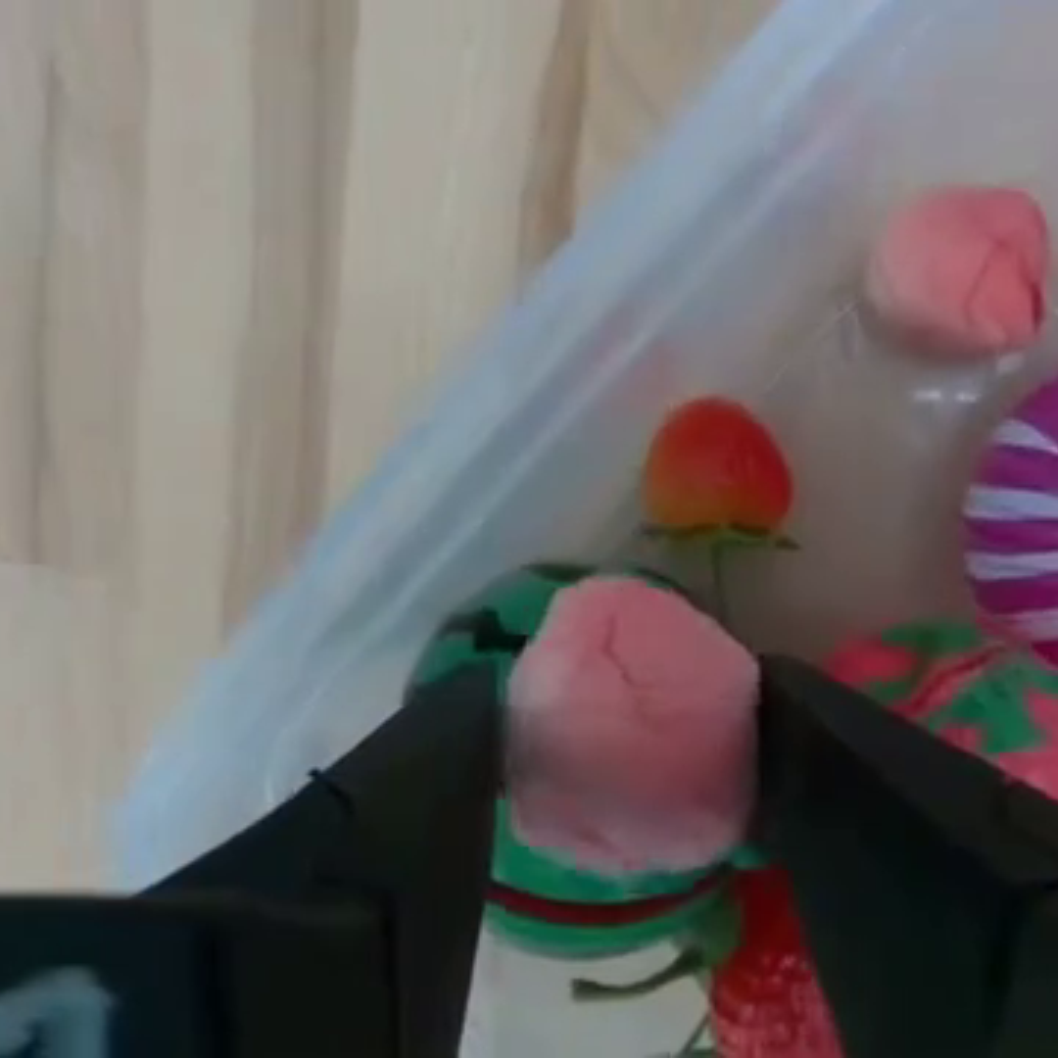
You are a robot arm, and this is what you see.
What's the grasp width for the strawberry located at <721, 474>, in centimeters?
Close to 2.3 cm.
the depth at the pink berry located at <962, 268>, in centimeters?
I'd say 14.1 cm.
